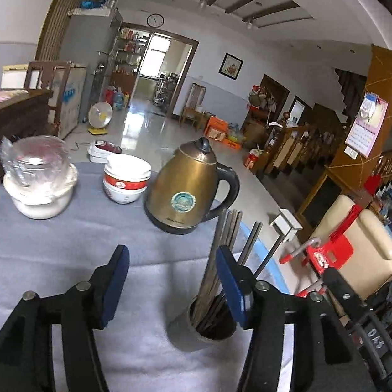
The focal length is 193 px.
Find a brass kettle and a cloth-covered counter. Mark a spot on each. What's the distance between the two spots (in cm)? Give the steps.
Brass kettle: pixel (187, 188), depth ≈ 42.0 cm
Cloth-covered counter: pixel (45, 235), depth ≈ 34.5 cm
Offset across the image ≈ 32.0 cm
Depth offset = 42.0 − 34.5 = 7.5 cm
Total distance = √(offset across the image² + depth offset²) = √(32.0² + 7.5²) = 32.9 cm
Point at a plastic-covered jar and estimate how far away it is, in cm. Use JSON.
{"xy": [40, 182], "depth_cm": 30.8}
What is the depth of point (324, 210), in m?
1.693
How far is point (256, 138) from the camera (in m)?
4.203
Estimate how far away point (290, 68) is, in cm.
346.1
